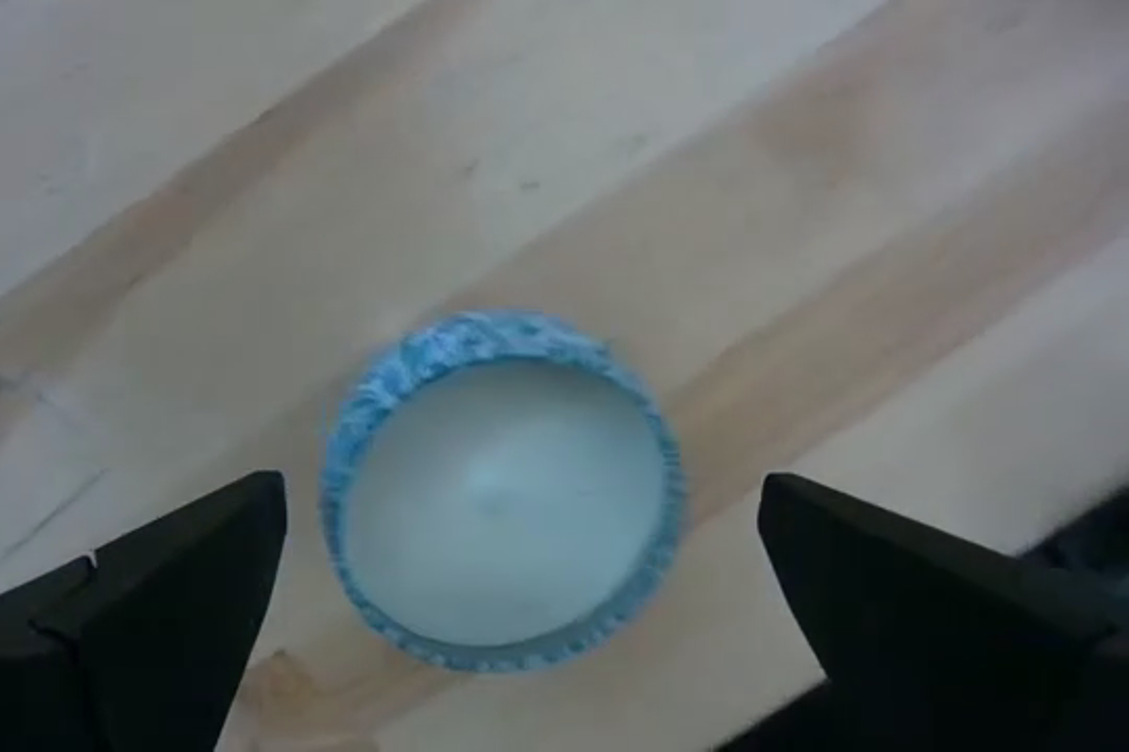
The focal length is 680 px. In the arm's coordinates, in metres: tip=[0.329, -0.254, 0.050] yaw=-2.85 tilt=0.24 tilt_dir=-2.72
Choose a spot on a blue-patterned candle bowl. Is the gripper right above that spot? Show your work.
Blue-patterned candle bowl: at (502, 502)
Going straight down, the gripper lands at: (528, 499)
Offset right in the picture ≈ -0.004 m
Offset up in the picture ≈ -0.001 m
Picture right, in the arm's axes = (cos(yaw), sin(yaw)) = (cos(-2.85), sin(-2.85)) = (-0.958, -0.287)
Picture up, in the arm's axes = (-sin(yaw), cos(yaw)) = (0.287, -0.958)
Move = offset right × picture right + offset up × picture up = -0.004 × (-0.958, -0.287) + (-0.001) × (0.287, -0.958) = (0.004, 0.002) m
Goal = tip + move = (0.329, -0.254) + (0.004, 0.002) = (0.333, -0.252) m
Length of the move = √(0.004² + 0.002²) = 0.004 m
Lined up (within 0.02 m)? 0.004 < 0.02, so yes
